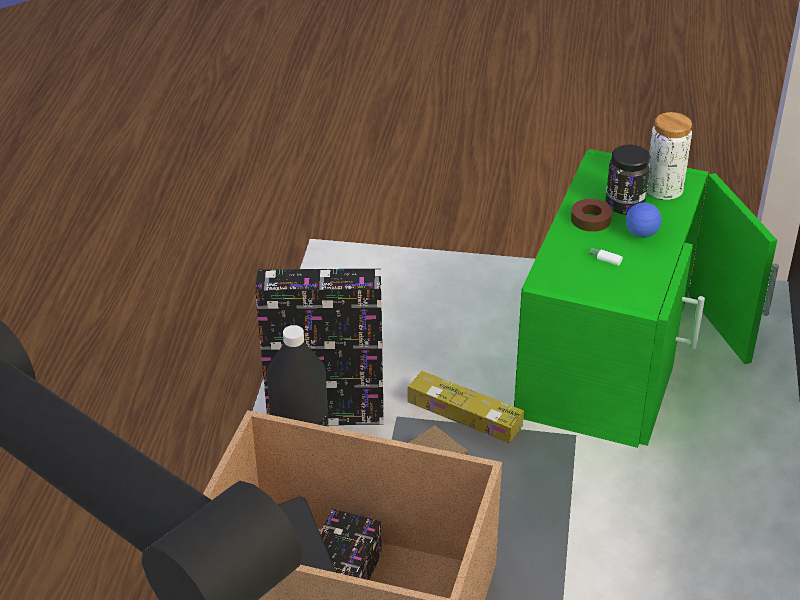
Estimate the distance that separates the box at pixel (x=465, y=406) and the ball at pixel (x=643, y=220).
0.42 m
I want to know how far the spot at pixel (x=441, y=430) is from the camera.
2.25 m
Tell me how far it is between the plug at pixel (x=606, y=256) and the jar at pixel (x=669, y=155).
0.21 m
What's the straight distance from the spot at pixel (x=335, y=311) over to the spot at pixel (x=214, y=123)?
2.30 m
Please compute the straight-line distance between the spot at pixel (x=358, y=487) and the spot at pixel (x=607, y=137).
2.45 m
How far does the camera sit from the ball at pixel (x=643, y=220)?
2.23 m
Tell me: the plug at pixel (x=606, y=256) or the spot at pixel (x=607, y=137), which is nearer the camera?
the plug at pixel (x=606, y=256)
